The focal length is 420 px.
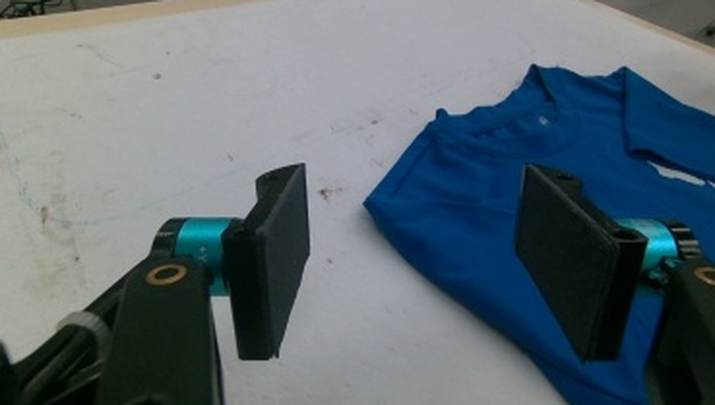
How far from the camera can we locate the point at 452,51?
0.37 m

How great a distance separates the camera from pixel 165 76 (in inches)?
11.36

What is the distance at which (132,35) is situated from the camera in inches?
12.74

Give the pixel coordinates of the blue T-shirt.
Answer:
(590,188)

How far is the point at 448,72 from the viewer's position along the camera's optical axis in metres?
0.34

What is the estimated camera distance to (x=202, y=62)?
1.004 ft

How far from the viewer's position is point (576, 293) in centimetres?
8.0

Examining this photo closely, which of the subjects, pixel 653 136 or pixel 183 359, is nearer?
pixel 183 359

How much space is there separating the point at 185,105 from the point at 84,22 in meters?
0.15

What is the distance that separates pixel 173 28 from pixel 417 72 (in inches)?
7.85

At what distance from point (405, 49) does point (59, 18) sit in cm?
27.5

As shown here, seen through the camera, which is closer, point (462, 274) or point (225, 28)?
point (462, 274)

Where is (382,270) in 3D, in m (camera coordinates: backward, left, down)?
(-0.194, -0.012, 0.031)

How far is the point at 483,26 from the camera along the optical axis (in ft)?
1.37

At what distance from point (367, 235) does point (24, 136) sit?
19.3 centimetres

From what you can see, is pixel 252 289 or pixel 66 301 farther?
pixel 66 301

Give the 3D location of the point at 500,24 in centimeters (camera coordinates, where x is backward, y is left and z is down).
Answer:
(-43.1, -15.1, -18.8)

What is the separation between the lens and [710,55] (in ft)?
1.46
